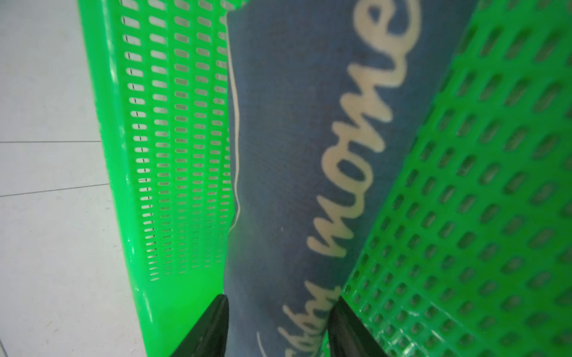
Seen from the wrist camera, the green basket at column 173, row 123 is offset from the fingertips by 6.9 cm left.
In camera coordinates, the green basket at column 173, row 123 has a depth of 12.8 cm.
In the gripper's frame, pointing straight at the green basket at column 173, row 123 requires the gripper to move up.
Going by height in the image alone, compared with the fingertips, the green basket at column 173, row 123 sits higher.
